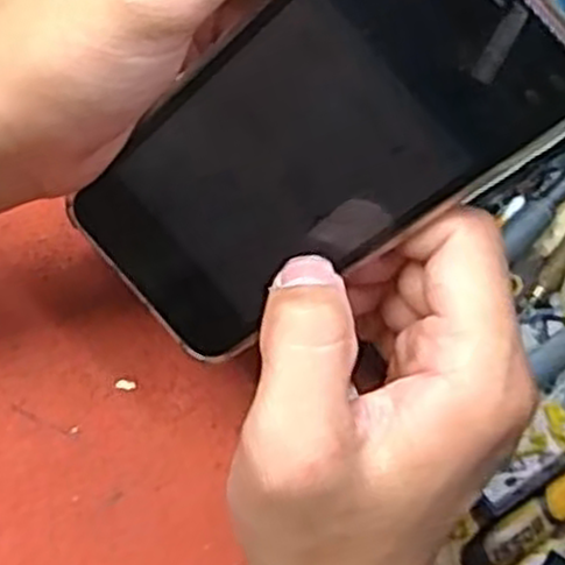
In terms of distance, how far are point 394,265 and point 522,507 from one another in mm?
116

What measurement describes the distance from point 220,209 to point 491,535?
0.158 m

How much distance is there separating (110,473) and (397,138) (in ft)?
0.540

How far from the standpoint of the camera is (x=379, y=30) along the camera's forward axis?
227 millimetres

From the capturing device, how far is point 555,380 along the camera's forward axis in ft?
1.179

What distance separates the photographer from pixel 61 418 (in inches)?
12.76

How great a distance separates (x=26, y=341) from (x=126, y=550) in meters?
0.083

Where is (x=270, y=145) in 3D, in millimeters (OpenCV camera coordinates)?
(-4, -39, 248)

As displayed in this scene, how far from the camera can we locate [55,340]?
1.093 feet

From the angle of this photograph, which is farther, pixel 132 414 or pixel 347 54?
pixel 132 414

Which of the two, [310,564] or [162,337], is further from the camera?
[162,337]

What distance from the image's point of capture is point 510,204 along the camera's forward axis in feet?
1.233

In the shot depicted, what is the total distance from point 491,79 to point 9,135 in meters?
0.122

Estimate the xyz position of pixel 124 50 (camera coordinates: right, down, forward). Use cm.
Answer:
(-3.7, -5.4, 19.8)

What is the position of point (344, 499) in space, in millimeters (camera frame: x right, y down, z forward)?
(14, 52, 226)

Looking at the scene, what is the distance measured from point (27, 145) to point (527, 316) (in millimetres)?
223

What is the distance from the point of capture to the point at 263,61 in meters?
0.238

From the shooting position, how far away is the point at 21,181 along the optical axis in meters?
0.238

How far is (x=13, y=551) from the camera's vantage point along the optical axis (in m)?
0.308

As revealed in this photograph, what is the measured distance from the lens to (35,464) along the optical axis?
1.042ft
